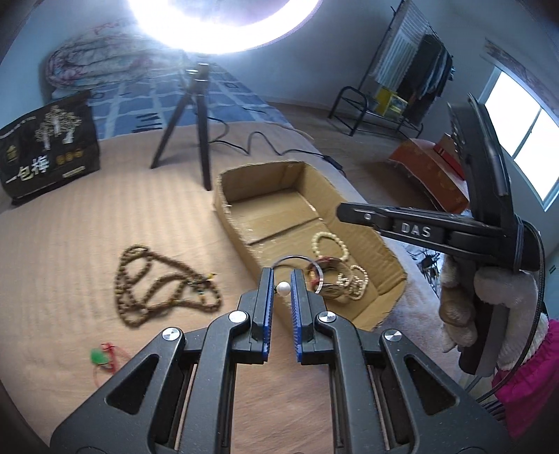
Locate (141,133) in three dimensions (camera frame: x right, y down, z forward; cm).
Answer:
(-31.1, -19.5, 38.0)

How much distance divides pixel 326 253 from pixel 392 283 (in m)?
0.111

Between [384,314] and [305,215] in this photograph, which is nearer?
[384,314]

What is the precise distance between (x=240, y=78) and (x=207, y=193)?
4.913 ft

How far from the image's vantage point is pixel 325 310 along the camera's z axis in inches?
3.40

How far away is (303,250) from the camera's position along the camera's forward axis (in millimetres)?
309

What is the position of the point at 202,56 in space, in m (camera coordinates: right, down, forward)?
(-0.110, -0.231, 0.223)

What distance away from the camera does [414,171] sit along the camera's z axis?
135.1 centimetres

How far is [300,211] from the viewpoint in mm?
355

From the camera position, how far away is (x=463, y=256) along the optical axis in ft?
0.274

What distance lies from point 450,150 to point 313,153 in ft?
5.200

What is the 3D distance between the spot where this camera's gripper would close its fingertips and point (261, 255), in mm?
154

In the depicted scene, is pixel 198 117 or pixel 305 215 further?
pixel 305 215

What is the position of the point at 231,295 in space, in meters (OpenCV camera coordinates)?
(-0.058, 0.088, 0.237)

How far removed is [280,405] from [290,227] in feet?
0.806

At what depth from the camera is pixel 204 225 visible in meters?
0.292

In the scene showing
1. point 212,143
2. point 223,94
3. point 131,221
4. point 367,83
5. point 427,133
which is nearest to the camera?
point 131,221

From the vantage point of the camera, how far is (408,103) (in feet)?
5.894

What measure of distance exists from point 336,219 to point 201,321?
247 mm

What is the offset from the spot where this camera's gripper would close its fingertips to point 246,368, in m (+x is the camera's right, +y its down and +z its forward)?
(-0.036, 0.121, 0.056)

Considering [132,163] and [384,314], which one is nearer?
[384,314]

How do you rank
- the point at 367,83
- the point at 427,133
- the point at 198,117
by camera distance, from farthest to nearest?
the point at 427,133 > the point at 367,83 > the point at 198,117

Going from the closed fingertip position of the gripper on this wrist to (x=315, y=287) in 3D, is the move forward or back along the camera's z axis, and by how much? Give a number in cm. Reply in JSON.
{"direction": "forward", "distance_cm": 12.6}

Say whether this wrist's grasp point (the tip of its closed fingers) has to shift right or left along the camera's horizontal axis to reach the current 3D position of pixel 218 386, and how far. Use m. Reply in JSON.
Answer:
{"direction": "left", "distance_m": 0.017}

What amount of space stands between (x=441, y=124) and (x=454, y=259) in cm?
303.5

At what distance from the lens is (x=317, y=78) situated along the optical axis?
5.436ft

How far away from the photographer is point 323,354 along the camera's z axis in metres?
0.066
